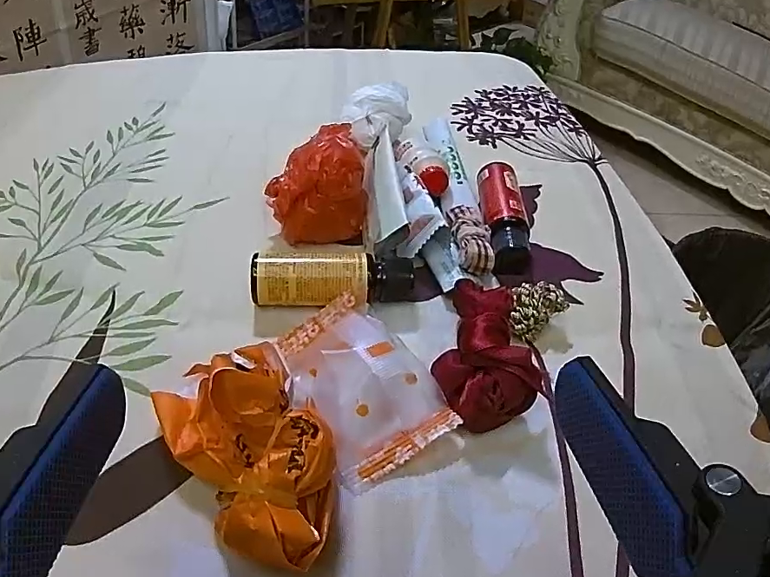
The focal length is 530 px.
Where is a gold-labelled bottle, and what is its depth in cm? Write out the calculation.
Position in the image: (309, 275)
Edges: (250, 277), (412, 277)
Apparent span = 412 - 250 = 162 px
Actual span ≈ 7.2 cm
Distance = focal length · actual span / apparent span = 530 · 7.2 / 162 = 23.6 cm
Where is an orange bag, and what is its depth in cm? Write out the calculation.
Position in the image: (319, 200)
Edges: (265, 189), (363, 181)
Apparent span = √((363 - 265)² + (189 - 181)²) = 98 px
Actual span ≈ 5.0 cm
Distance = focal length · actual span / apparent span = 530 · 5.0 / 98 = 27.0 cm
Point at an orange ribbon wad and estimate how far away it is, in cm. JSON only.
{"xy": [266, 455], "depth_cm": 14.8}
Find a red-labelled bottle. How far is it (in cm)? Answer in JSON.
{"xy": [502, 200], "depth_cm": 27.2}
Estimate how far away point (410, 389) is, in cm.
19.0
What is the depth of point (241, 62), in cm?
47.7
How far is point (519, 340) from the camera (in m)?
0.224
